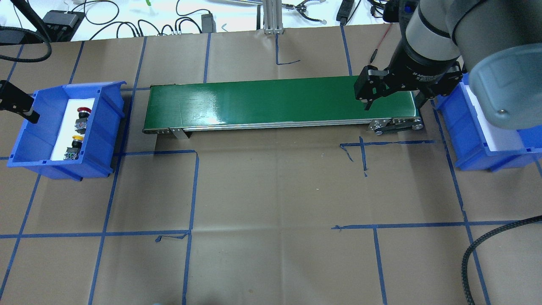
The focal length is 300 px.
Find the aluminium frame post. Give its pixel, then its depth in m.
(272, 9), 0.974 m
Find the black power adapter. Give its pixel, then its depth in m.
(208, 26), 1.204 m
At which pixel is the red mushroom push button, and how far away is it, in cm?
(84, 112), 89.9 cm
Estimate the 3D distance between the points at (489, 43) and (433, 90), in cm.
26.4
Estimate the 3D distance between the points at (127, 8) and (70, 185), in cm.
83.9
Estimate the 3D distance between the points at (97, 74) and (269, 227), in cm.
81.2
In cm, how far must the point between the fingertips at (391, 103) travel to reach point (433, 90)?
7.2
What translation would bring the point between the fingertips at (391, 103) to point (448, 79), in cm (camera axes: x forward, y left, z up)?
-8.9, -4.9, 2.2
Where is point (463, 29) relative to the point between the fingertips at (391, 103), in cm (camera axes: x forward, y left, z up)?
-27.4, 4.7, 2.2
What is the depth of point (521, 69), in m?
0.219
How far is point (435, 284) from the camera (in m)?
0.714
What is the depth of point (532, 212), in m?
0.773
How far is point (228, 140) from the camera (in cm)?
90.3
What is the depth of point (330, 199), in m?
0.811
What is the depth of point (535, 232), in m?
0.749
